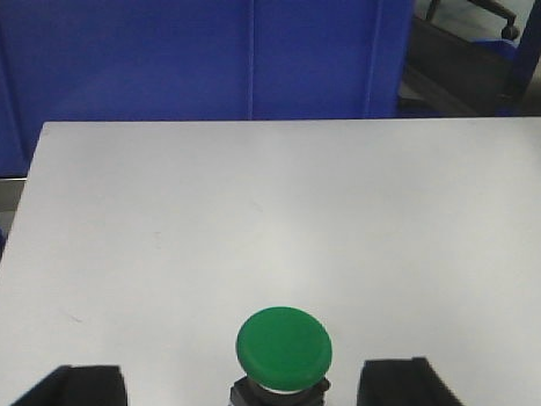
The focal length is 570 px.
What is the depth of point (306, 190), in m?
0.41
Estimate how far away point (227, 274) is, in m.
0.35
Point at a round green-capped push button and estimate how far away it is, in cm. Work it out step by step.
Pixel: (283, 347)
Edges: (236, 349), (330, 349)
Size in the image = 330 - 236 = 94 px
True size ~ 3.6 cm
Distance = focal length * true size / size in the image = 570 * 3.6 / 94 = 21.8 cm
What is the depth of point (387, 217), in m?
0.39
